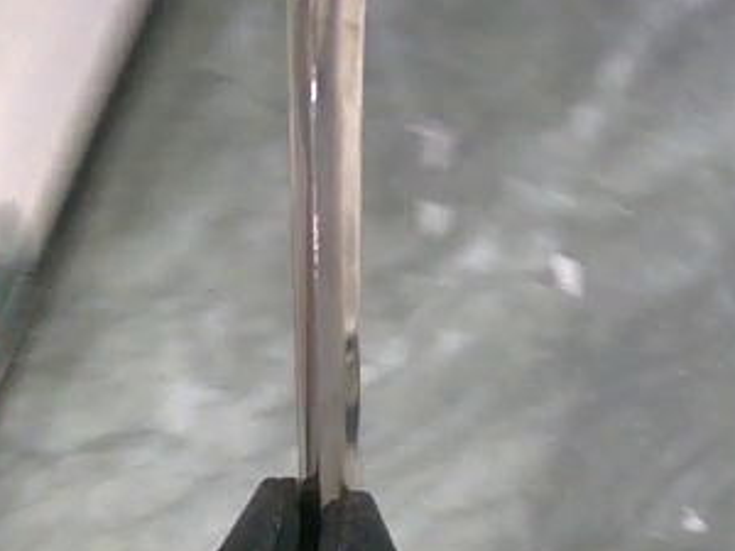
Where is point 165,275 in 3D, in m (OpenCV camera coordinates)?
(-0.042, 0.000, 0.224)

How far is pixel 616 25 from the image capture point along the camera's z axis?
226 mm

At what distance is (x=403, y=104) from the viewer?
22.3 cm

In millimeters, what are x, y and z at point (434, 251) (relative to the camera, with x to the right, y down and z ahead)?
(14, -5, 229)

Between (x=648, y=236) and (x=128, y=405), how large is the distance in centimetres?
11.8

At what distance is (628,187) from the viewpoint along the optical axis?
0.757ft

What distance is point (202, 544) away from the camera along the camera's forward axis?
233 mm

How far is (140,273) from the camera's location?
0.223 metres

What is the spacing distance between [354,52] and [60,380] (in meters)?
0.092

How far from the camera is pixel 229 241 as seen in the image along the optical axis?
22.4 centimetres

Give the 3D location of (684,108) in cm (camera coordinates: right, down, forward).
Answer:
(6.7, -3.5, 23.0)

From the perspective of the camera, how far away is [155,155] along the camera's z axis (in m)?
0.220

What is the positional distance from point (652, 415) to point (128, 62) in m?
0.136

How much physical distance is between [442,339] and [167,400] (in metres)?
0.061

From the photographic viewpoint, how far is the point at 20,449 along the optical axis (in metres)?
0.226

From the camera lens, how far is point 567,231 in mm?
231

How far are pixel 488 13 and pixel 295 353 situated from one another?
0.265ft

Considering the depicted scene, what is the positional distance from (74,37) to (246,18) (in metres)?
0.034
